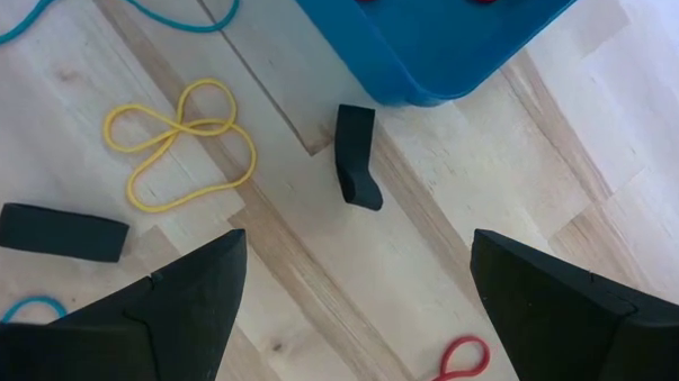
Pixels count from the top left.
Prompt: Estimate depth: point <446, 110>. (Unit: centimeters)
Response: about 21.8 cm

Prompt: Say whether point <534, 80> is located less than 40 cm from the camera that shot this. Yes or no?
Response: yes

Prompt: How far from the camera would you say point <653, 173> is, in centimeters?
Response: about 24.3 cm

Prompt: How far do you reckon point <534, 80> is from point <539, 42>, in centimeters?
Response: about 2.4 cm

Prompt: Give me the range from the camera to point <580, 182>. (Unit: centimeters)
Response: about 23.4 cm

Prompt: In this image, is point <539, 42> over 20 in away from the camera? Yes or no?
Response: no

